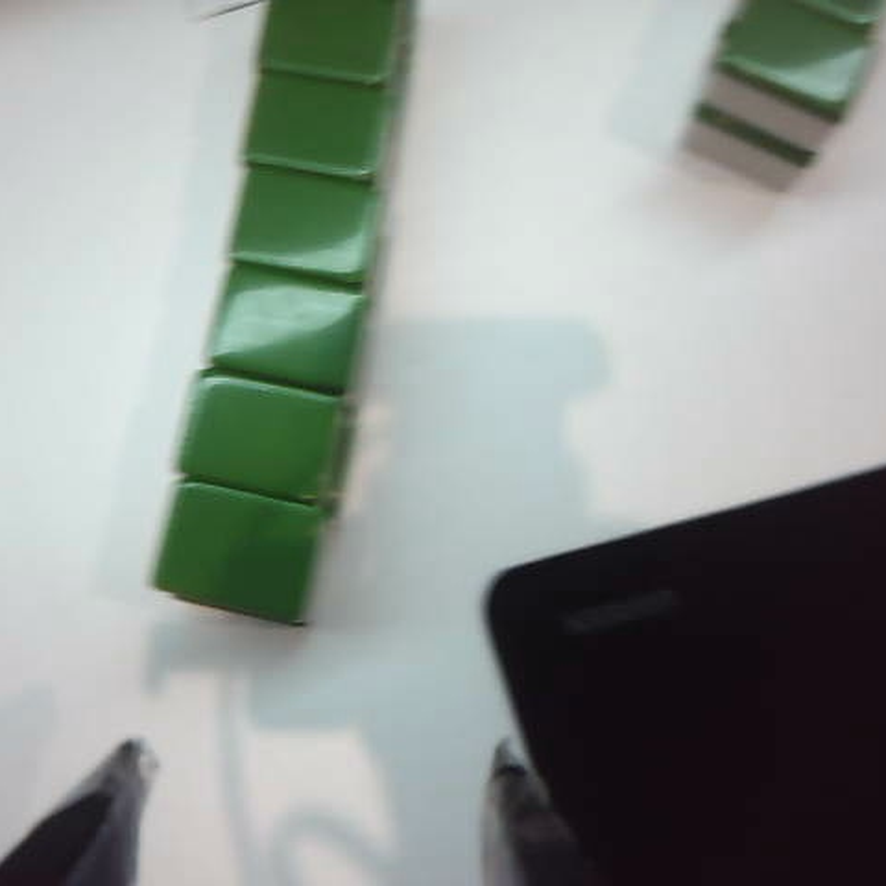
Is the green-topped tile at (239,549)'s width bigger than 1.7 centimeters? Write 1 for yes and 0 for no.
1
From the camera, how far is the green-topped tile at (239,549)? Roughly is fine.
The green-topped tile at (239,549) sits about 23 centimeters away.
